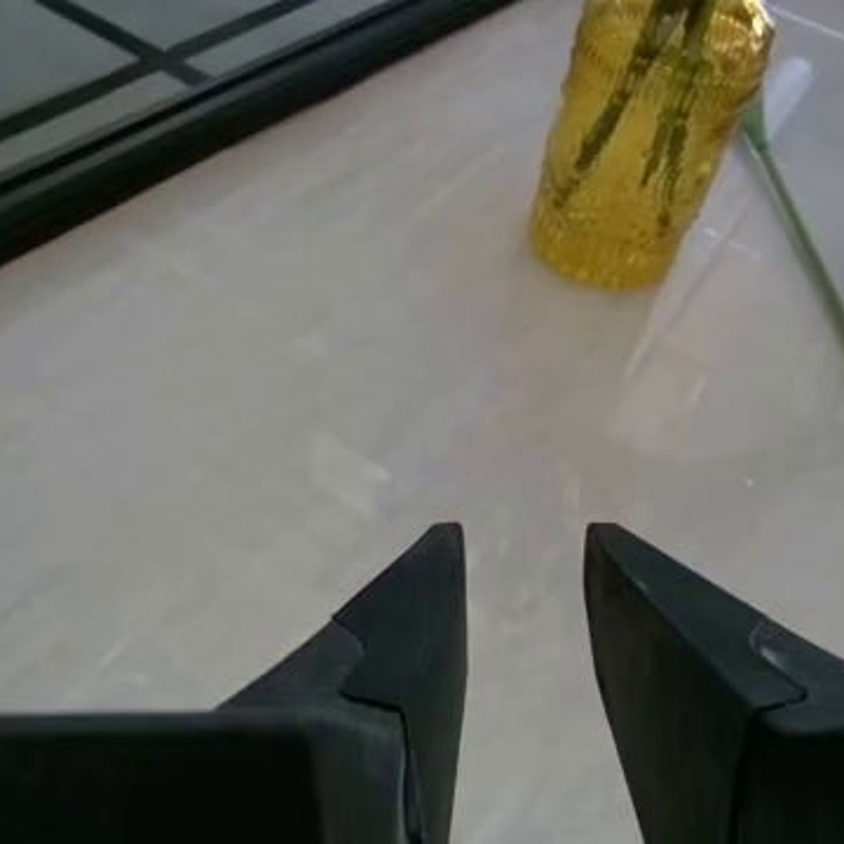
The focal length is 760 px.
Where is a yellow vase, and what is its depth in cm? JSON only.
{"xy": [669, 55], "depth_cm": 24.8}
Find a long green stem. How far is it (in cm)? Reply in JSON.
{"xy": [758, 137], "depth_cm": 41.0}
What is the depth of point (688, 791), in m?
0.071
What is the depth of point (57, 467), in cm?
22.7
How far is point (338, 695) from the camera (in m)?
0.061
